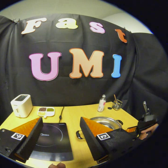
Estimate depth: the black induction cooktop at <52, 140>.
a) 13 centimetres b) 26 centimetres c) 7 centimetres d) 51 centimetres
b) 26 centimetres
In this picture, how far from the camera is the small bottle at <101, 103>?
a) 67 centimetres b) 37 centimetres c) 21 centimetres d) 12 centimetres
a) 67 centimetres
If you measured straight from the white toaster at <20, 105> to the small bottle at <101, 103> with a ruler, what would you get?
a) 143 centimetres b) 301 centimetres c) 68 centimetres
c) 68 centimetres
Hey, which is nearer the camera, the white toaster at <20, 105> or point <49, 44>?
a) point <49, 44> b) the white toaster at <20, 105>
b) the white toaster at <20, 105>
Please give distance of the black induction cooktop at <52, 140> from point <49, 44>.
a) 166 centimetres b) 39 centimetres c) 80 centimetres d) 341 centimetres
c) 80 centimetres
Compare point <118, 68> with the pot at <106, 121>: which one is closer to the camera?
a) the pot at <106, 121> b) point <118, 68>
a) the pot at <106, 121>
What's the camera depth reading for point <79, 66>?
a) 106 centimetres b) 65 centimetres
b) 65 centimetres
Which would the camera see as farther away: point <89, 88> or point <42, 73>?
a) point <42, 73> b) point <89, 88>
b) point <89, 88>
